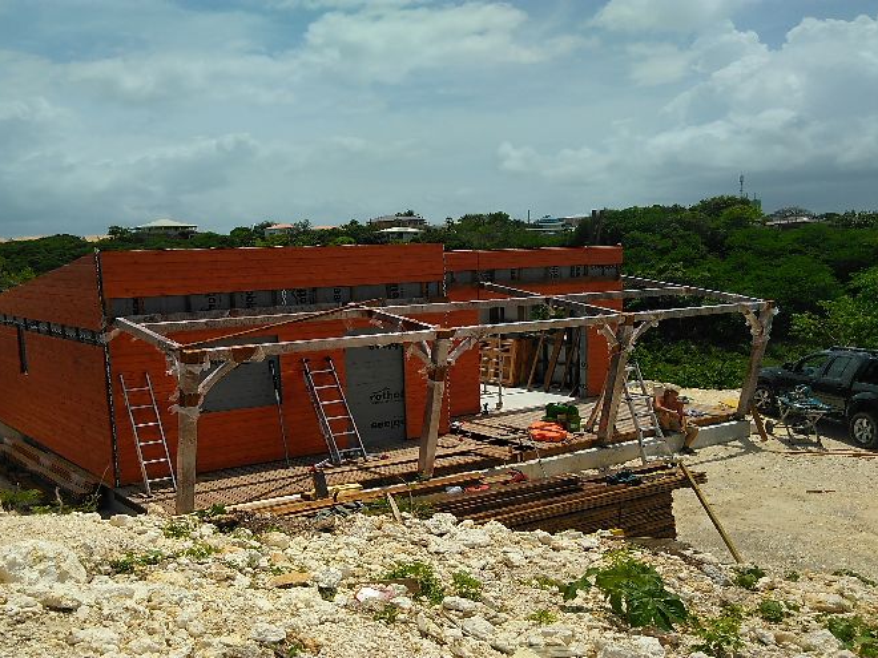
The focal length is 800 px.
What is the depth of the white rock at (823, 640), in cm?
715.2
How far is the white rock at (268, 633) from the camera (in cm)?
622.3
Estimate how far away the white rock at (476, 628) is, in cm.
687.1
